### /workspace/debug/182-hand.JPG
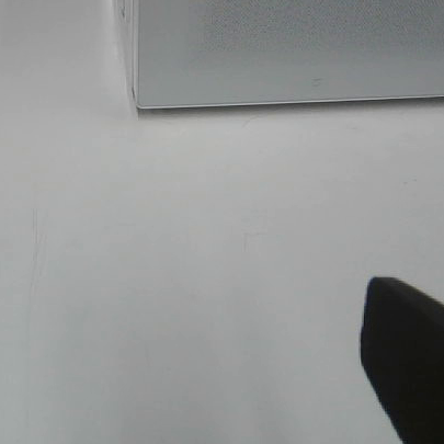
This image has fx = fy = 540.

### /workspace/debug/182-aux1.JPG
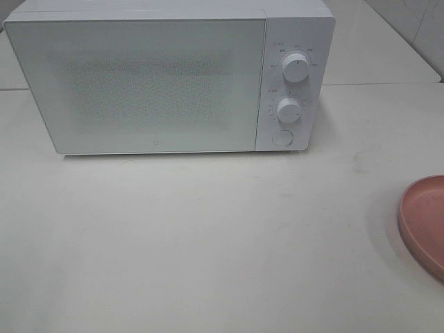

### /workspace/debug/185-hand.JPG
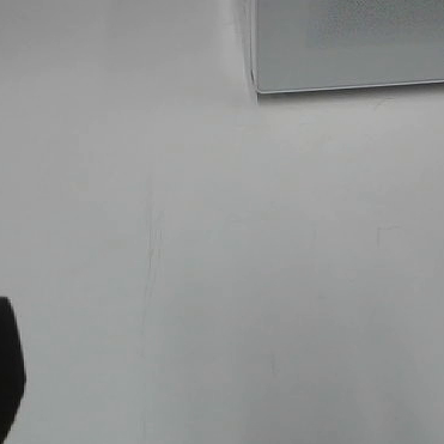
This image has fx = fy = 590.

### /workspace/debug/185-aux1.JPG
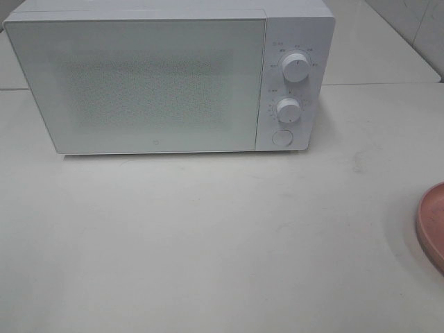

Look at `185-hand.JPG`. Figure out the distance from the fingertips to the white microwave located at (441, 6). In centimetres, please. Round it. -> ~41 centimeters
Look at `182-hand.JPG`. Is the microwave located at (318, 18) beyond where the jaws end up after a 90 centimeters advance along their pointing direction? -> no
